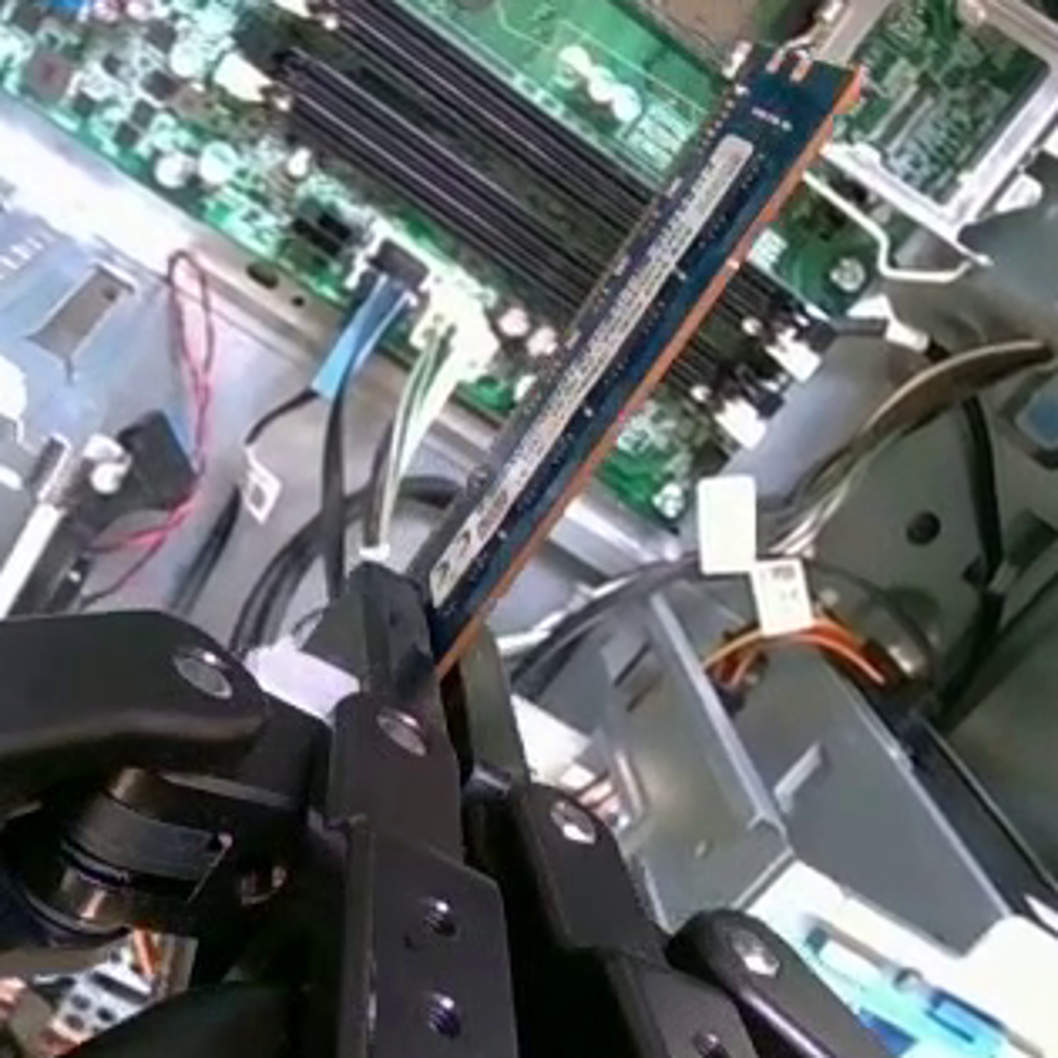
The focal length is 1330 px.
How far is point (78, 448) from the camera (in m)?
0.232
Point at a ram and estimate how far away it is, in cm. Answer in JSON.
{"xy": [653, 340], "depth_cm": 13.0}
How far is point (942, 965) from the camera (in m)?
0.255
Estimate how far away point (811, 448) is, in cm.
36.7
